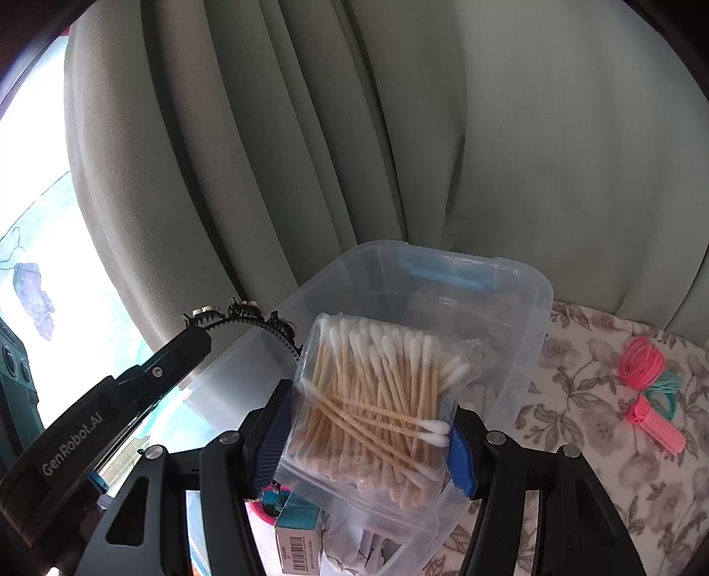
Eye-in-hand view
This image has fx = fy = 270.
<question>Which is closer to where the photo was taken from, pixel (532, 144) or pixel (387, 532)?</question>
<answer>pixel (387, 532)</answer>
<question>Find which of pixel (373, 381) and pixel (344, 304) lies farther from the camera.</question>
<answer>pixel (344, 304)</answer>
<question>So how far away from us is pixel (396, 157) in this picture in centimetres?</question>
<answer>33.4 centimeters</answer>
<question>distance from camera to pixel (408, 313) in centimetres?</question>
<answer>31.0 centimeters</answer>
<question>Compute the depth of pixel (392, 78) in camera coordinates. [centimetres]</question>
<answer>24.6 centimeters</answer>
